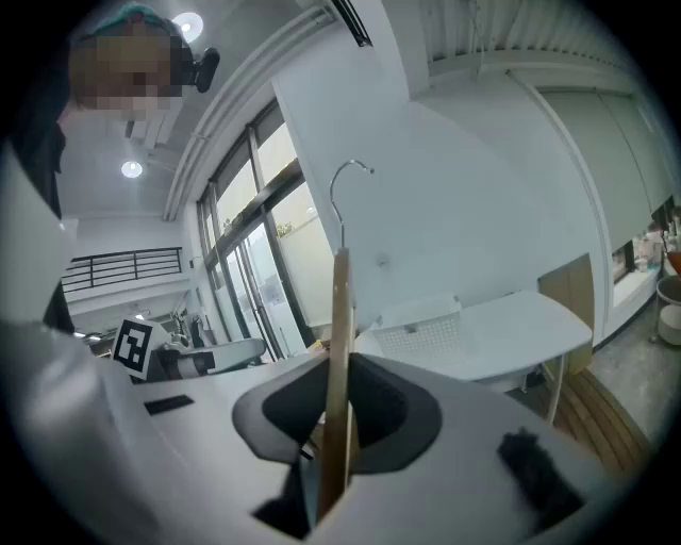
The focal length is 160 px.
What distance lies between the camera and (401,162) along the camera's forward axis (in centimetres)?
101.4

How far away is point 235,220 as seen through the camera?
93.04 inches

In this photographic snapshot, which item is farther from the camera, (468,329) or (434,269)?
(434,269)

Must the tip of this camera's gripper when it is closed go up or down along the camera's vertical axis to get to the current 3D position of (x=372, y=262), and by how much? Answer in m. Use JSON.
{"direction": "up", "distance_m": 0.140}

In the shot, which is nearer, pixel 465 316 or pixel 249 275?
pixel 465 316

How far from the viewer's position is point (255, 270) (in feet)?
7.819

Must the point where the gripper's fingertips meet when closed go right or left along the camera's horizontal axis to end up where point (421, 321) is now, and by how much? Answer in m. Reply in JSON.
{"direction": "right", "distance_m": 0.286}

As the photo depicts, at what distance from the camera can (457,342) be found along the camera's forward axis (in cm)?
46.0

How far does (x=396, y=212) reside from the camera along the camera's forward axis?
1.093 metres

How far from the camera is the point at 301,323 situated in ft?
6.719

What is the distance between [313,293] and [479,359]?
174.9 centimetres

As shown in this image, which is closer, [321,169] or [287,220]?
[321,169]

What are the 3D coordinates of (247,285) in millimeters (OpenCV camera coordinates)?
(-1570, 204, 2467)

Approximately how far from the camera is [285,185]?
6.101ft

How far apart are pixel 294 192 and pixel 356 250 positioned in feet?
4.285

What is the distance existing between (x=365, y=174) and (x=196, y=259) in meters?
4.244

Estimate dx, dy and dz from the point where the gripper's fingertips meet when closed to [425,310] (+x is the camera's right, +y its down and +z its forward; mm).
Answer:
(415, 125, 611)

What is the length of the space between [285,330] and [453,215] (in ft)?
7.880

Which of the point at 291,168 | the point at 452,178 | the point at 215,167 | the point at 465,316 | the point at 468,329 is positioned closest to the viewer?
the point at 468,329

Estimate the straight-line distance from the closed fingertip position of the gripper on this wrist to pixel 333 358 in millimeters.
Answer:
10

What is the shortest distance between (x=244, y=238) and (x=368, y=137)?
238.0 cm

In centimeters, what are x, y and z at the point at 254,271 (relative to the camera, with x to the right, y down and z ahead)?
(-138.7, -2.7, 240.2)

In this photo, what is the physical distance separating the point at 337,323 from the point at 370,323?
4.167 ft

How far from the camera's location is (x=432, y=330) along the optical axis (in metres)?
0.494

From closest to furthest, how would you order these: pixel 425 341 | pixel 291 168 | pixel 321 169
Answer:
pixel 425 341 → pixel 321 169 → pixel 291 168

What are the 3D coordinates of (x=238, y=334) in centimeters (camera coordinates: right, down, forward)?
(-213.6, 127.9, 291.0)

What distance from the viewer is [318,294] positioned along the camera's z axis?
6.295 ft
